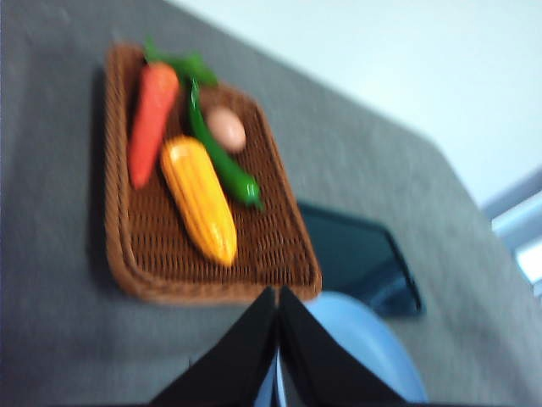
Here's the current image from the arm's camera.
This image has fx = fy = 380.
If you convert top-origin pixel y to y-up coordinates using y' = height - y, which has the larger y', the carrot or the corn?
the carrot
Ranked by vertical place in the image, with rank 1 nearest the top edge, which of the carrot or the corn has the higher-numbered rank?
the corn
